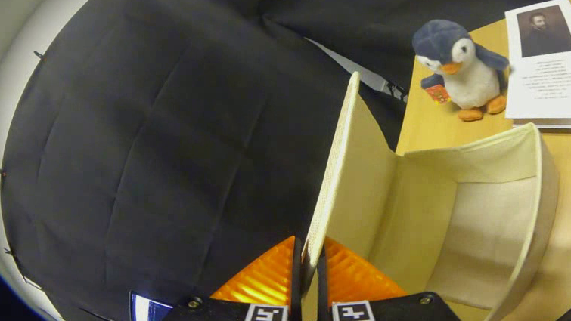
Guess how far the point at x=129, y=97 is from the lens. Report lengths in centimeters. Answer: 73.5
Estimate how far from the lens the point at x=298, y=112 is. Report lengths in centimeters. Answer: 92.3
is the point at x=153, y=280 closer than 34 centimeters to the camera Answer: no
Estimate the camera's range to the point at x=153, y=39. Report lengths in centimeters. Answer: 74.0
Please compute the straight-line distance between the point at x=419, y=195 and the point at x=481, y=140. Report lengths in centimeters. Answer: 13.0
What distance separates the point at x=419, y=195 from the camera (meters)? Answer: 0.310
